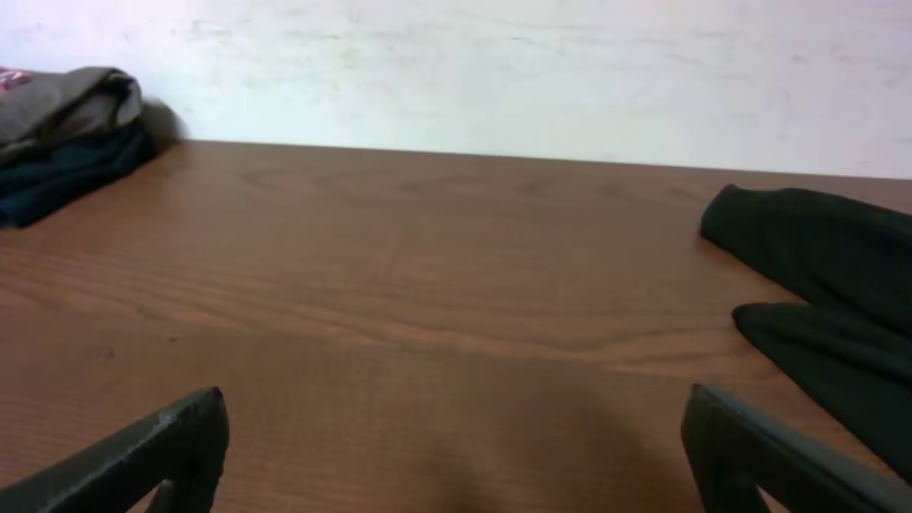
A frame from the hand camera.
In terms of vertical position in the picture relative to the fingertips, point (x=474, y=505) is further down.
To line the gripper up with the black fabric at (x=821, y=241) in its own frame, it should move 12.5 inches right and 3.2 inches down.
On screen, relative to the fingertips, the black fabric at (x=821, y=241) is higher.
